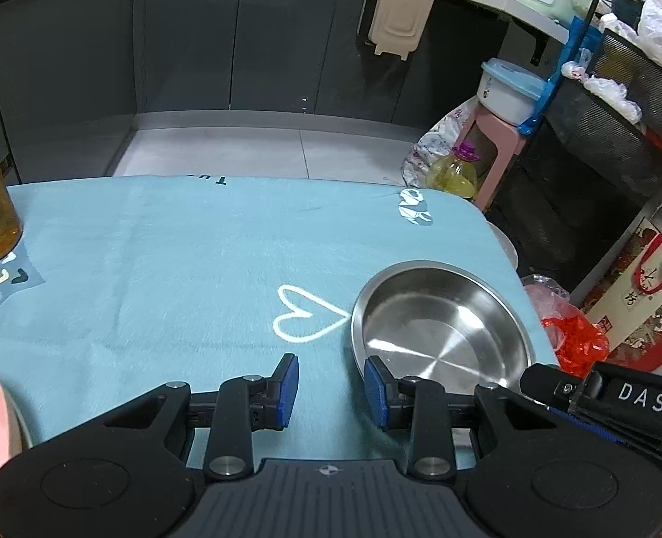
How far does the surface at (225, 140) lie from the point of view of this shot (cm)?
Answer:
119.1 centimeters from the camera.
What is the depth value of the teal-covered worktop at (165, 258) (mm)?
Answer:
Roughly 208 millimeters from the viewpoint.
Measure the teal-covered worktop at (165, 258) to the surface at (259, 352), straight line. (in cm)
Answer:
Approximately 8.9 centimeters.
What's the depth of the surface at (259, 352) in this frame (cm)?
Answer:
Estimated at 18.1 centimeters.
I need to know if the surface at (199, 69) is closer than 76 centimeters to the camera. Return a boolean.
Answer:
False
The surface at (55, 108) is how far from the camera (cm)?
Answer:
The camera is 54.4 centimeters from the surface at (55, 108).
